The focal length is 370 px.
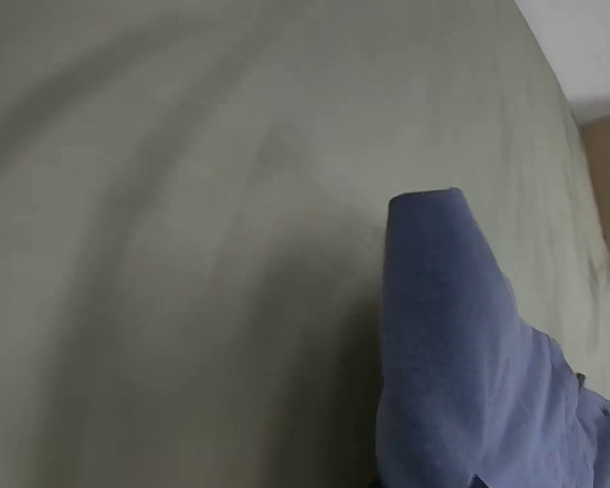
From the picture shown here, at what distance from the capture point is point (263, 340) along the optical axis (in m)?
0.111

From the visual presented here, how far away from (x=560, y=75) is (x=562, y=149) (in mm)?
583

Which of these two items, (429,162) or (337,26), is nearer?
(337,26)

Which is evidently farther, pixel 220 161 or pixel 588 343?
pixel 588 343

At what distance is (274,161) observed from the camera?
0.132 meters

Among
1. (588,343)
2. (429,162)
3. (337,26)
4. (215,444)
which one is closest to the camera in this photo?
(215,444)

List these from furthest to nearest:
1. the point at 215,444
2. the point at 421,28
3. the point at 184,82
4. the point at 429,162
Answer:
the point at 421,28 → the point at 429,162 → the point at 184,82 → the point at 215,444

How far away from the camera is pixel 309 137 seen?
14.7 centimetres

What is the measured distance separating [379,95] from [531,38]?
0.888 metres

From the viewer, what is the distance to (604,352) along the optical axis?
45.2cm

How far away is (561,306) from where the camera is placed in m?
0.316

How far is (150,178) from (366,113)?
0.112m

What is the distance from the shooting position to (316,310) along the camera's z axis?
126 millimetres

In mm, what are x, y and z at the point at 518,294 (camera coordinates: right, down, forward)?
(158, 35, 242)

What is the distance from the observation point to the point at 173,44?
0.117 m

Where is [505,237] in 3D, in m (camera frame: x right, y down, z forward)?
(0.148, -0.009, 0.251)

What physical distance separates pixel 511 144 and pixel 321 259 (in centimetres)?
29.2

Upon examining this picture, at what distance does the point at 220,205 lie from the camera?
0.378ft

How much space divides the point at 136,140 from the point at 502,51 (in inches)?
19.71

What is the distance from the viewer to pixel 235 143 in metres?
0.125

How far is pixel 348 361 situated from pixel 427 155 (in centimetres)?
13.2

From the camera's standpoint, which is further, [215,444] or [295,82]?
[295,82]

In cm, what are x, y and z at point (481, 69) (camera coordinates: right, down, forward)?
(16.2, -18.7, 32.8)
